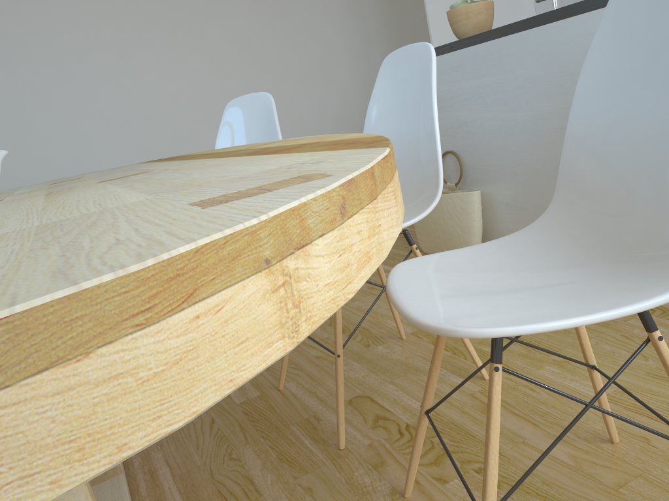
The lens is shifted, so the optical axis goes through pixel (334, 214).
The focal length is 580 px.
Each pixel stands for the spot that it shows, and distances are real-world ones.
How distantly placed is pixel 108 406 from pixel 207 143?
15.0ft

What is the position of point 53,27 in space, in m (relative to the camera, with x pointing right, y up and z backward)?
(-1.99, 1.33, -4.10)

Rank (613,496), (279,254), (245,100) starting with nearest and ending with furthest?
(279,254), (613,496), (245,100)

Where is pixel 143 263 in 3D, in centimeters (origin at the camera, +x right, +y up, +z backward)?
(-7, -2, -22)

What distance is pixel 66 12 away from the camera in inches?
163

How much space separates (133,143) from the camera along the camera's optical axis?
173 inches

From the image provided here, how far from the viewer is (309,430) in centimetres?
146

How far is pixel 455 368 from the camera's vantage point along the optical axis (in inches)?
64.0

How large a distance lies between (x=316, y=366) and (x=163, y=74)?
10.8 ft

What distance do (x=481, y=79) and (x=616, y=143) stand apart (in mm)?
1475

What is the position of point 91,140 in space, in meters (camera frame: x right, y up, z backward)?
(-1.79, 0.54, -4.26)

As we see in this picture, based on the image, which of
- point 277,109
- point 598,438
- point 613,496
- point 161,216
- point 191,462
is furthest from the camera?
point 277,109

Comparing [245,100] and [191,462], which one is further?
[245,100]

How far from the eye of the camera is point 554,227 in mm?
1048

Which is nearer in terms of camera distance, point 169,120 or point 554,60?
point 554,60

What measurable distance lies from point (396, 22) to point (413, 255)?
315cm

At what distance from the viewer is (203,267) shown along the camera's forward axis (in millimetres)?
237

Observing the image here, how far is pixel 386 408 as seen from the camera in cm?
149

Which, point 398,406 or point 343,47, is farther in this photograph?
point 343,47

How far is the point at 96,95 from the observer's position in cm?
426

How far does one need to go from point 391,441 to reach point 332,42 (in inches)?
167

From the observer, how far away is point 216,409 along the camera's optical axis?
5.49ft

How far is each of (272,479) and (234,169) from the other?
3.00 ft
